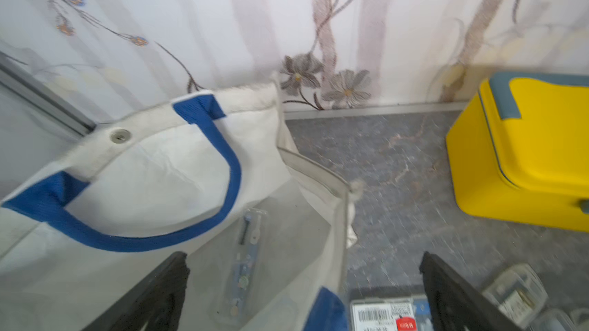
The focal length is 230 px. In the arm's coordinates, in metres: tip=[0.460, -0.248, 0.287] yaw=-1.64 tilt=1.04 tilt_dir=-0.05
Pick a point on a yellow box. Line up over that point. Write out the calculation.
Yellow box: pixel (538, 137)
Going straight down, the gripper lands at: (309, 283)
Error right in the picture ≈ 0.253 m
Error up in the picture ≈ 0.124 m
Picture right, in the arm's axes = (cos(yaw), sin(yaw)) = (cos(-1.64), sin(-1.64)) = (-0.069, -0.998)
Picture up, in the arm's axes = (-sin(yaw), cos(yaw)) = (0.998, -0.069)
Move = error right * picture right + error up * picture up = 0.253 * (-0.069, -0.998) + 0.124 * (0.998, -0.069) = (0.106, -0.261) m
Target = tip + move = (0.460, -0.248) + (0.106, -0.261) = (0.566, -0.509) m
Length of the move = sqrt(0.106^2 + (-0.261)^2) = 0.282 m
Lined up to begin with (within 0.02 m)? 0.282 >= 0.02, so no
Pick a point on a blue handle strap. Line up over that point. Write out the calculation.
Blue handle strap: pixel (41, 201)
Going straight down, the gripper lands at: (309, 283)
Error right in the picture ≈ -0.205 m
Error up in the picture ≈ 0.046 m
Picture right, in the arm's axes = (cos(yaw), sin(yaw)) = (cos(-1.64), sin(-1.64)) = (-0.069, -0.998)
Picture up, in the arm's axes = (-sin(yaw), cos(yaw)) = (0.998, -0.069)
Move = error right * picture right + error up * picture up = -0.205 * (-0.069, -0.998) + 0.046 * (0.998, -0.069) = (0.060, 0.201) m
Target = tip + move = (0.460, -0.248) + (0.060, 0.201) = (0.520, -0.047) m
Length of the move = sqrt(0.060^2 + 0.201^2) = 0.210 m
Lined up to begin with (within 0.02 m)? 0.210 >= 0.02, so no
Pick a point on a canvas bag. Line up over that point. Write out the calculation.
Canvas bag: pixel (158, 181)
Going straight down, the gripper lands at: (309, 283)
Error right in the picture ≈ -0.168 m
Error up in the picture ≈ 0.089 m
Picture right, in the arm's axes = (cos(yaw), sin(yaw)) = (cos(-1.64), sin(-1.64)) = (-0.069, -0.998)
Picture up, in the arm's axes = (-sin(yaw), cos(yaw)) = (0.998, -0.069)
Move = error right * picture right + error up * picture up = -0.168 * (-0.069, -0.998) + 0.089 * (0.998, -0.069) = (0.100, 0.162) m
Target = tip + move = (0.460, -0.248) + (0.100, 0.162) = (0.560, -0.086) m
Length of the move = sqrt(0.100^2 + 0.162^2) = 0.190 m
Lined up to begin with (within 0.02 m)? 0.190 >= 0.02, so no
